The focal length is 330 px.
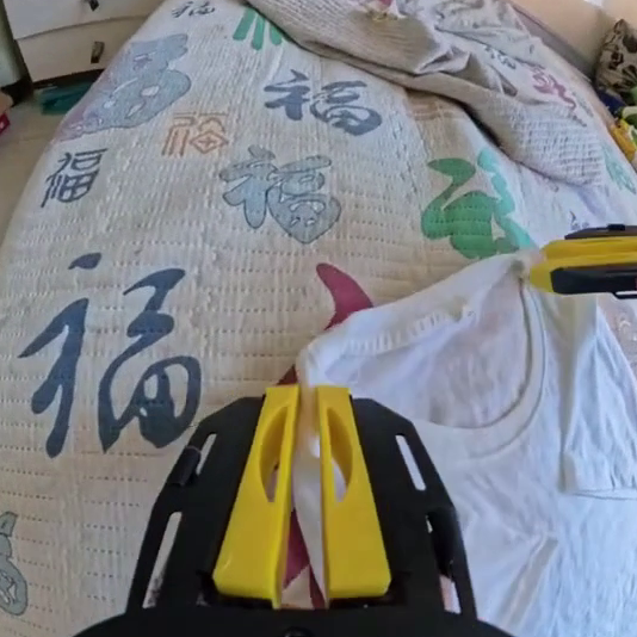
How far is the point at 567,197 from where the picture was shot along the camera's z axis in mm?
396

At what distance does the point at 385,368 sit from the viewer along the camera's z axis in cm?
21.5

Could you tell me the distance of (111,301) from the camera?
18.9cm

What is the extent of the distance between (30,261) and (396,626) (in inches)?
11.29

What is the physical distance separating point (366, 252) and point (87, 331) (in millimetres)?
199

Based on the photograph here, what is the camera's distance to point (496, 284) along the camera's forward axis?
0.833 feet

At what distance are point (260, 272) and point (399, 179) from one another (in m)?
0.163

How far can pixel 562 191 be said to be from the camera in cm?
39.8

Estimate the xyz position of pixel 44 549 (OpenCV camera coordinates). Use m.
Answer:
(-0.168, 0.131, 0.126)

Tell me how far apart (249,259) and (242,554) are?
19.0 centimetres

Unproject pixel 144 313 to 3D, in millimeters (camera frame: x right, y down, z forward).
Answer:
(-107, -6, 192)

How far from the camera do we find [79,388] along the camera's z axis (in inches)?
6.55

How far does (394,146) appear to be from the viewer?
309mm

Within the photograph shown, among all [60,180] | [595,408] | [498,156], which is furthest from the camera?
[498,156]

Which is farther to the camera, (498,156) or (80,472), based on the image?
(498,156)

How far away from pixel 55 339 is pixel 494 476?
31.6cm

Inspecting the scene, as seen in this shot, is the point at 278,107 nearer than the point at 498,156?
Yes

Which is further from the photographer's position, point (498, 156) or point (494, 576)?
point (498, 156)

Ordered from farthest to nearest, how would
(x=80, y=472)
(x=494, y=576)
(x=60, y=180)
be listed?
(x=60, y=180) > (x=494, y=576) > (x=80, y=472)

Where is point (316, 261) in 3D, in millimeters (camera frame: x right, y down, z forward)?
(-1, -40, 234)

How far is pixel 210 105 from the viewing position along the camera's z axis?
0.272m

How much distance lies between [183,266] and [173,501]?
17.0 cm

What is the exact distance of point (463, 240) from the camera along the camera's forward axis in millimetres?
272
